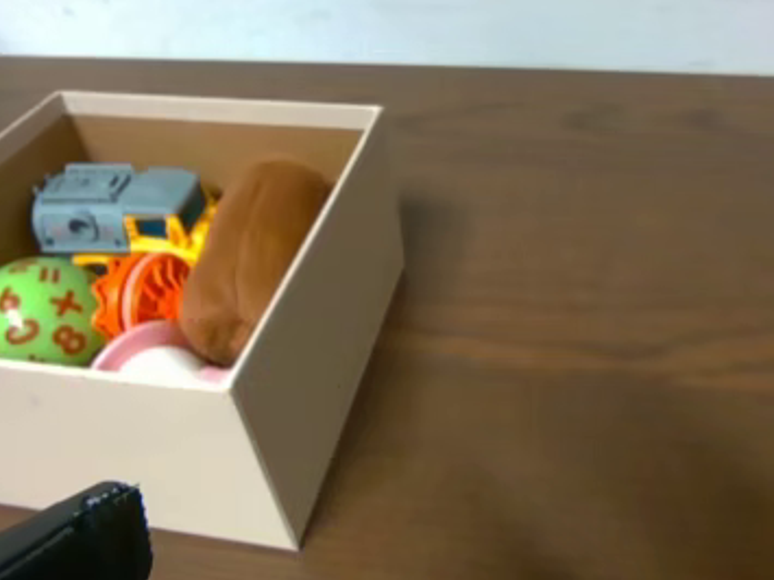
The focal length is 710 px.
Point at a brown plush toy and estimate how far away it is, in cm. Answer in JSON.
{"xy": [277, 192], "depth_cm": 32.2}
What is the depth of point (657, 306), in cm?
39.2
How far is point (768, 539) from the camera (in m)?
0.29
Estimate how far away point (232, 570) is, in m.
0.29
